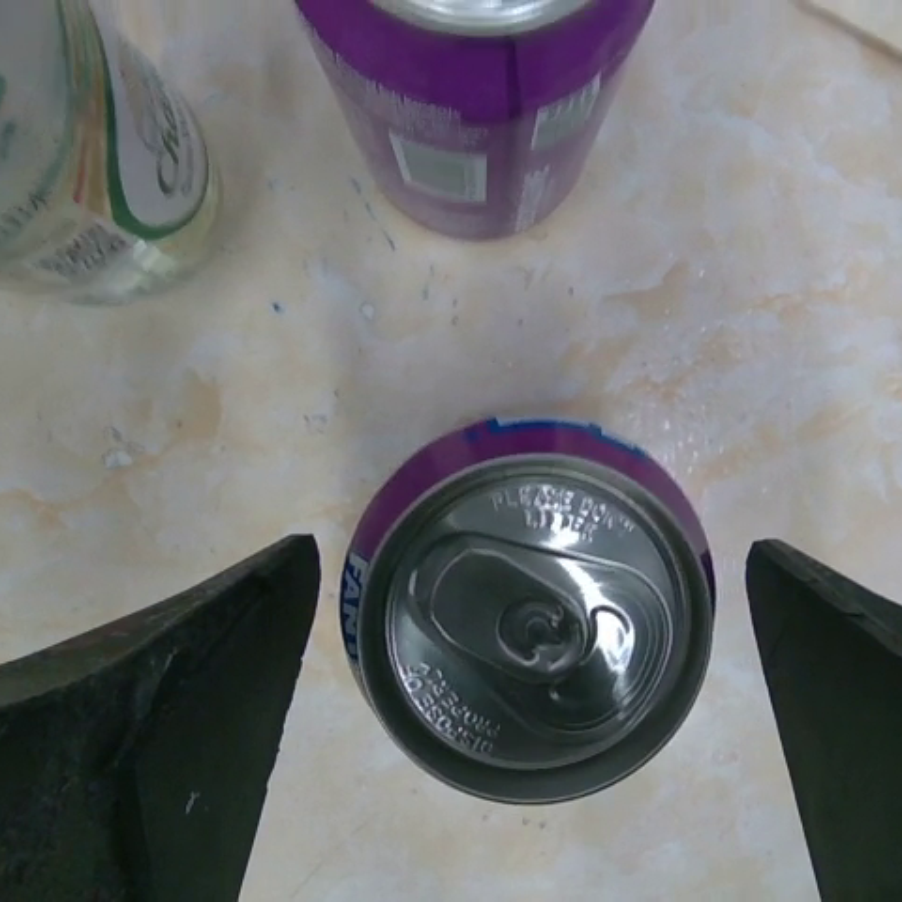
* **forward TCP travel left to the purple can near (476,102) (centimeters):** 4
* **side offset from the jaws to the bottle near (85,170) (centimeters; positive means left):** 8
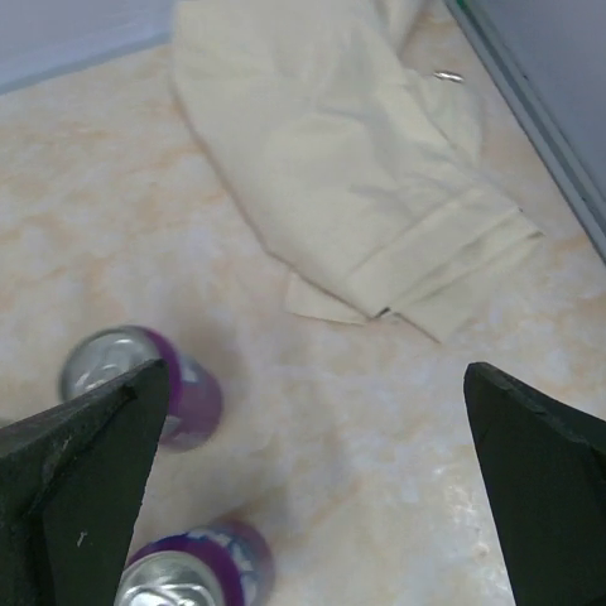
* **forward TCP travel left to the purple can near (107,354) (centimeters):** 7
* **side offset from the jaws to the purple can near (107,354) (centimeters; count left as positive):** 11
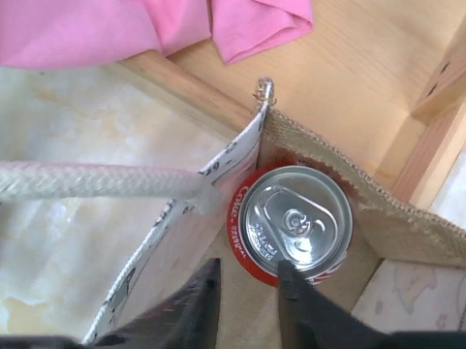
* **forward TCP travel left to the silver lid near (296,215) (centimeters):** 4
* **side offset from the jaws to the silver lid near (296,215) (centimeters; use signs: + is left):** -2
